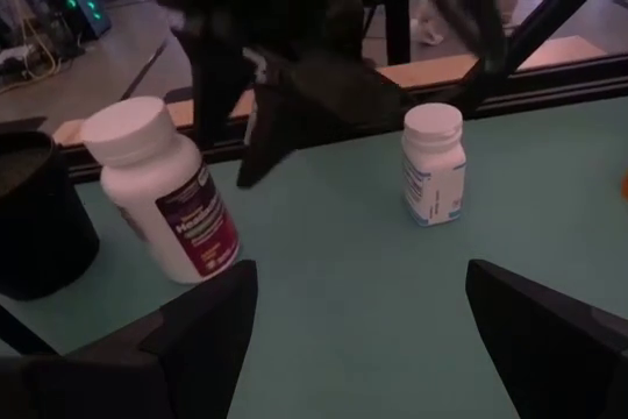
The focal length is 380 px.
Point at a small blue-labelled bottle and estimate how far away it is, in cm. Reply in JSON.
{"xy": [433, 163], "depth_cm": 25.2}
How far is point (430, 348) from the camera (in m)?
0.228
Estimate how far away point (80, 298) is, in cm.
29.9
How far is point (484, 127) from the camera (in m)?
0.371
